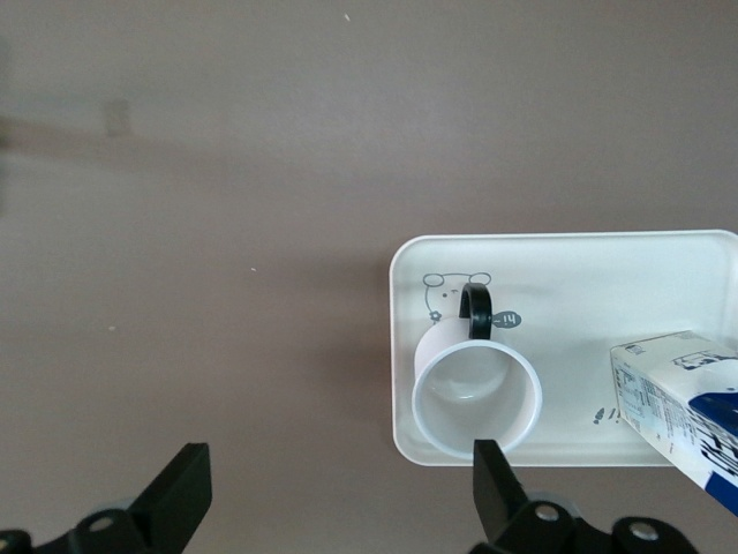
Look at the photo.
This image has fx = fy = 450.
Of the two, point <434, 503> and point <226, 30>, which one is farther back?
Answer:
point <434, 503>
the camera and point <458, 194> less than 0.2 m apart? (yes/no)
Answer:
no
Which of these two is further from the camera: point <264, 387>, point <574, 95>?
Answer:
point <264, 387>
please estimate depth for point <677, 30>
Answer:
0.35 m
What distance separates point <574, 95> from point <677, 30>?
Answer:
0.09 m
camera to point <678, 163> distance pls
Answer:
0.37 m
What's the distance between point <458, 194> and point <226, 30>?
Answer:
0.24 m
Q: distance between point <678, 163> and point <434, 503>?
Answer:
0.38 m
